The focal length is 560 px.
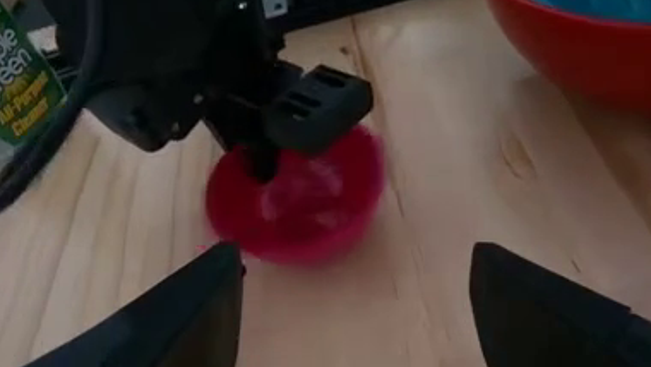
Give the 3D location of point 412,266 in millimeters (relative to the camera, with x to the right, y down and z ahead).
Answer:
(52, 50, 334)

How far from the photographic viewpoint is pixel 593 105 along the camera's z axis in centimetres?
38.7

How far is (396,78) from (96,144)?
0.278 m

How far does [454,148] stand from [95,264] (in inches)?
10.70

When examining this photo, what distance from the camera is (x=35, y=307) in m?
0.386

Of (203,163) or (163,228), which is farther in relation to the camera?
(203,163)

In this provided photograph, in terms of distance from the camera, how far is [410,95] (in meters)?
0.446

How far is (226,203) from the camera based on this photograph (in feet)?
1.180

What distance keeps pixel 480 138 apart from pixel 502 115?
0.027m

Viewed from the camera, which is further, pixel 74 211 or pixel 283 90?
pixel 74 211

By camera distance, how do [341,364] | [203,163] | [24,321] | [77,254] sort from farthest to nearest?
[203,163] > [77,254] > [24,321] > [341,364]

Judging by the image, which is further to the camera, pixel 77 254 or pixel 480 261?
pixel 77 254

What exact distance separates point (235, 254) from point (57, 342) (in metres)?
0.317

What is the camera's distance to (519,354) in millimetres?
87

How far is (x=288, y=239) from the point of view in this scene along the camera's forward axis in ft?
1.146

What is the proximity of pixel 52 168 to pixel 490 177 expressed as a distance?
379mm

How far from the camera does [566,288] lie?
0.084 meters

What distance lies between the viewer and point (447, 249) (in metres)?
0.336

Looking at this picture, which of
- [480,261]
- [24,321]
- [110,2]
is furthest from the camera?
[24,321]

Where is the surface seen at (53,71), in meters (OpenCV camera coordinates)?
(-0.275, -0.114, 0.554)

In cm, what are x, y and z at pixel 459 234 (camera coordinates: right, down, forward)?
(8.2, 3.1, 34.1)

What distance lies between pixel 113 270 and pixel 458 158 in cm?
25.5

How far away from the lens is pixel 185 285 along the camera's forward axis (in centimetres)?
8.5
